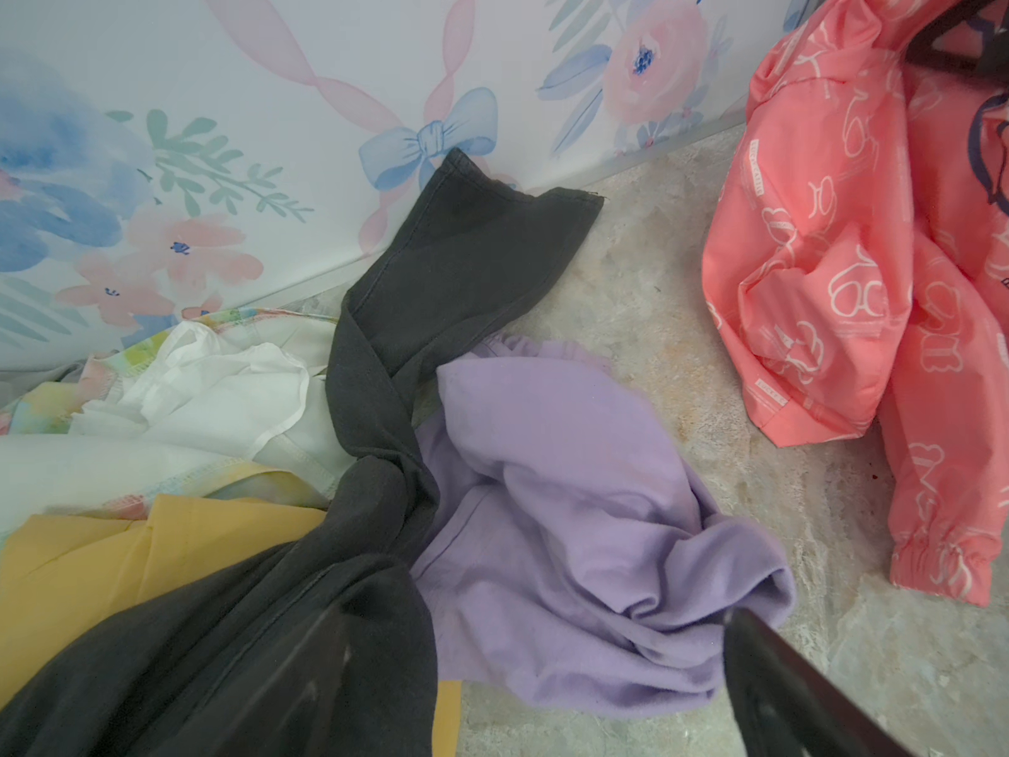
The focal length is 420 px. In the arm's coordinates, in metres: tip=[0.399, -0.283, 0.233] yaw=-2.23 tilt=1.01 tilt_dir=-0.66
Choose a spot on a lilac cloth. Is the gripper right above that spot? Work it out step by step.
Lilac cloth: at (581, 571)
Spot straight below the gripper: (531, 649)
Offset right in the image ≈ 0.028 m
Offset up in the image ≈ 0.034 m
Image right, in the arm's axes = (cos(yaw), sin(yaw)) = (cos(-2.23), sin(-2.23)) = (-0.612, -0.790)
Image up, in the arm's axes = (-sin(yaw), cos(yaw)) = (0.790, -0.612)
Move = offset right * image right + offset up * image up = 0.028 * (-0.612, -0.790) + 0.034 * (0.790, -0.612) = (0.010, -0.043) m
Target = tip + move = (0.399, -0.283) + (0.010, -0.043) = (0.409, -0.326) m
Length of the move = sqrt(0.010^2 + (-0.043)^2) = 0.044 m
Lined up (within 0.02 m)? 0.044 >= 0.02, so no
